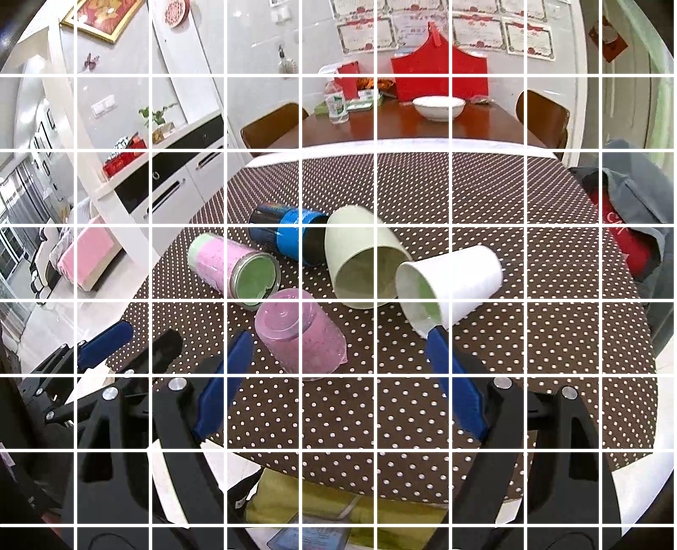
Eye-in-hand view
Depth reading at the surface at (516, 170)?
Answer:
about 40.3 cm
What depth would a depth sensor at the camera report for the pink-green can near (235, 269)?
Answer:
about 26.5 cm
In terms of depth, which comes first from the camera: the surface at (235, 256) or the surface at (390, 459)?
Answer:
the surface at (390, 459)
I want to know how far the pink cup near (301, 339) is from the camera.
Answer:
about 19.2 cm
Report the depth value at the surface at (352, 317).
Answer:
about 26.9 cm
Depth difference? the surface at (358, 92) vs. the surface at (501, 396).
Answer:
about 96.9 cm
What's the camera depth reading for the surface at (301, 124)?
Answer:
about 93.5 cm
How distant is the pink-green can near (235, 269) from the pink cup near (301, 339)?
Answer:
about 12.2 cm
